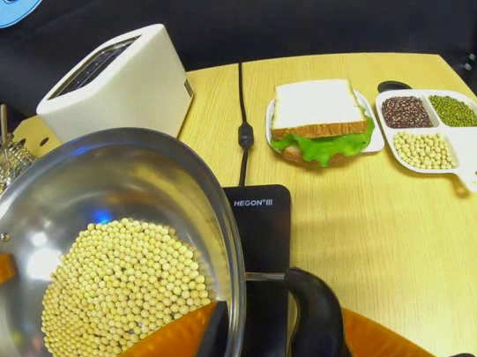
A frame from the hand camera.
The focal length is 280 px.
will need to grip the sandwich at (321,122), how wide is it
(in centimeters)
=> 11.4 centimeters wide.
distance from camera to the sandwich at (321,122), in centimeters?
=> 29.2 centimeters or so.
